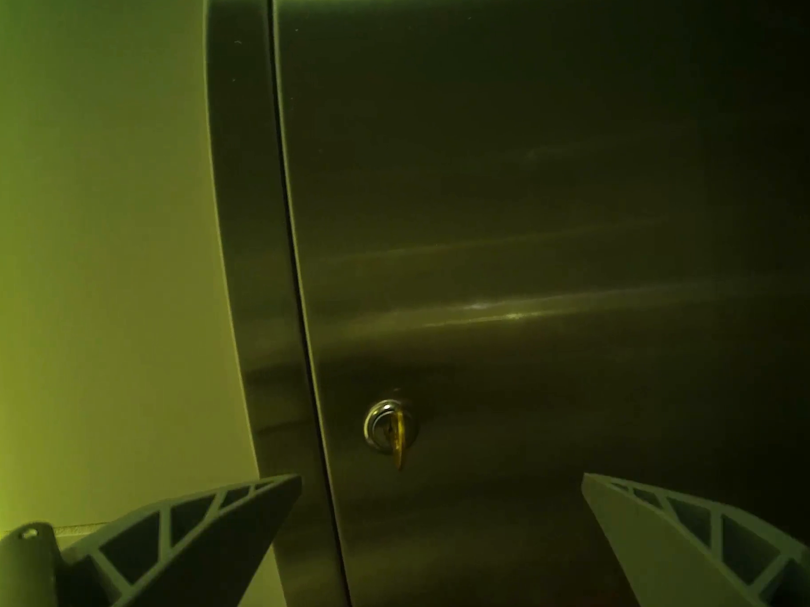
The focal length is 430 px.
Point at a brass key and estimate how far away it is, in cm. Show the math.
Position in the image: (397, 455)
Endpoints: (369, 410), (410, 444)
Apparent size = sqrt((410 - 369)^2 + (444 - 410)^2) = 53 px
Real size ≈ 2.1 cm
Distance from the camera = focal length * real size / apparent size = 430 * 2.1 / 53 = 17.0 cm
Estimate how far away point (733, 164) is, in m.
0.197
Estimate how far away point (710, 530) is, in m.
0.072
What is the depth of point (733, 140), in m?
0.195
